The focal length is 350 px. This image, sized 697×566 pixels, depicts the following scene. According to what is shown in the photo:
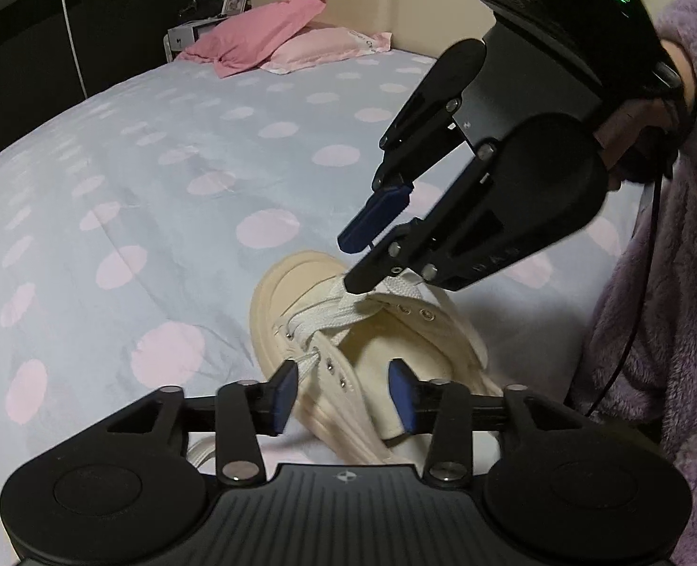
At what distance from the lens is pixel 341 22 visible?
109.6 centimetres

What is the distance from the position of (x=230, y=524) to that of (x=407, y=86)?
88.2 centimetres

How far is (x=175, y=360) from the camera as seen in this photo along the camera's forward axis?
27.6 cm

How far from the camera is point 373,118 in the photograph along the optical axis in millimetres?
600

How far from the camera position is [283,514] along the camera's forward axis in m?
0.046

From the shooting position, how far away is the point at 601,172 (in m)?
0.093

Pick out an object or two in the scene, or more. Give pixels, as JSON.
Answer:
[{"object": "lace", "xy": [330, 318]}]

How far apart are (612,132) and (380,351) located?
0.183 metres

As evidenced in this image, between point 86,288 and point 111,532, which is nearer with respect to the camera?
point 111,532

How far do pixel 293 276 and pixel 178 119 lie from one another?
63.9 cm

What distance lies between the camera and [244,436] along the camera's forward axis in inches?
2.83

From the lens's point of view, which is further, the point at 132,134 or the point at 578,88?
the point at 132,134

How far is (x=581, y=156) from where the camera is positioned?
9.4 cm

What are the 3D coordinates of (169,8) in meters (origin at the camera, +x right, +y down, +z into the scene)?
(-1.161, -1.795, 1.551)

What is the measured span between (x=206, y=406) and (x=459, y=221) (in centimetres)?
12.0

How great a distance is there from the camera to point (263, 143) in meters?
0.543

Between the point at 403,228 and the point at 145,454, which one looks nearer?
the point at 145,454

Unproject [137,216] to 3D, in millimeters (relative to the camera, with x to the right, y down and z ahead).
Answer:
(-290, -92, 418)
